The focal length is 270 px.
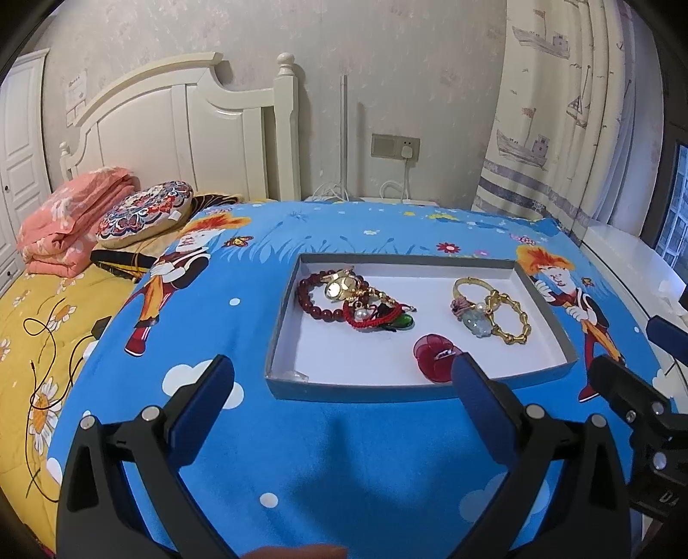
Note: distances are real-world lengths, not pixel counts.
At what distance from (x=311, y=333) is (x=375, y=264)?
11.6 centimetres

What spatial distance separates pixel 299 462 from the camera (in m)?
0.156

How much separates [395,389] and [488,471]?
104mm

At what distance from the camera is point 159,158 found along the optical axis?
2.765ft

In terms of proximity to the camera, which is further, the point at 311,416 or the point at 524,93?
the point at 524,93

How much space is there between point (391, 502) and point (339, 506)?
3.5cm

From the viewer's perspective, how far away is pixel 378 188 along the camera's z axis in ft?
3.125

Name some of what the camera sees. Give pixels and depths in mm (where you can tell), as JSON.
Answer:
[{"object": "shallow grey tray", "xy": [282, 318], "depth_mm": 233}, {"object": "dark red bead bracelet", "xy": [312, 297]}, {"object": "red cord bracelet", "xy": [368, 322]}, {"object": "red translucent flower clip", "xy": [432, 355], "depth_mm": 204}, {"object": "wall socket", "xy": [396, 146], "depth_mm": 853}]

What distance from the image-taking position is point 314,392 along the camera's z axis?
0.183 m

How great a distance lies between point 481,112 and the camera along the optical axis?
2.388ft

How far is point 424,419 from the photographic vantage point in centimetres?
18.2

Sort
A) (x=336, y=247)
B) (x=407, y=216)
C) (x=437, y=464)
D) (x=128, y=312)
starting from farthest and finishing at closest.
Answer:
(x=407, y=216) → (x=336, y=247) → (x=128, y=312) → (x=437, y=464)

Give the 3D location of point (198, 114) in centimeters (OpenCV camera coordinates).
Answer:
(-54.6, -63.6, 74.3)

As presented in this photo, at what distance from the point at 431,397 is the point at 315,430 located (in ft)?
0.307

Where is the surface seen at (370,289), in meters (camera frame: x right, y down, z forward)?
(0.029, 0.007, 0.279)

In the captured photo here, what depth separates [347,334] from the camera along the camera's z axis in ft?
0.823

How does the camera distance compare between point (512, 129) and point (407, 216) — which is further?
point (512, 129)

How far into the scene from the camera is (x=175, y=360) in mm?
217
